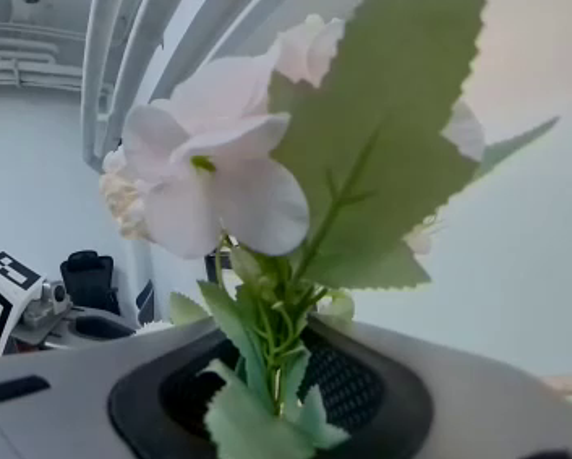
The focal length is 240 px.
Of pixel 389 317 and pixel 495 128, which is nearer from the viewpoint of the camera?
pixel 495 128

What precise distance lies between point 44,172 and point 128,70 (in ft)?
5.735

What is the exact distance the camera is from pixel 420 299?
2.652ft

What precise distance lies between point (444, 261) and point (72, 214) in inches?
112.54

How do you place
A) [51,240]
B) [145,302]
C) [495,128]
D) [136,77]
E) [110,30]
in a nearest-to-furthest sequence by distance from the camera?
[495,128] < [110,30] < [136,77] < [145,302] < [51,240]

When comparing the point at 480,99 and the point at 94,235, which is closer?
the point at 480,99

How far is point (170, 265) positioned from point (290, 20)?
70.40 inches

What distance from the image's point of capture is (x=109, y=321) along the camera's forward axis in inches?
9.18

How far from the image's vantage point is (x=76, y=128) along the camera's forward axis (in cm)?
191.7

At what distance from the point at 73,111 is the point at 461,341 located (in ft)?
11.341

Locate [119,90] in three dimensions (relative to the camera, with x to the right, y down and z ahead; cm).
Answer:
(-98.4, -79.8, 111.0)

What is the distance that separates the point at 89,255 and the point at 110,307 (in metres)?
0.533

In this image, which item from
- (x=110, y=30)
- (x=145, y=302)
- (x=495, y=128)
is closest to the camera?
(x=495, y=128)

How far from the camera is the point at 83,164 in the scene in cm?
198.6

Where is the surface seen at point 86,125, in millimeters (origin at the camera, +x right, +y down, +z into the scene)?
(-1483, -733, 1386)

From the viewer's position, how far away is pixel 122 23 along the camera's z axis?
5.234 ft

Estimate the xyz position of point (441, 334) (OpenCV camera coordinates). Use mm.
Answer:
(537, 375, 761)

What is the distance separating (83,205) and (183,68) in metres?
1.817

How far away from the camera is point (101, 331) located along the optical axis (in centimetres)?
22.1

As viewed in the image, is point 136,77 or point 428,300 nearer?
point 428,300

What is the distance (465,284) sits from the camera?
27.15 inches

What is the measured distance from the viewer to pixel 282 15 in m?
0.641

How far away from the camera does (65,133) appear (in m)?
1.847
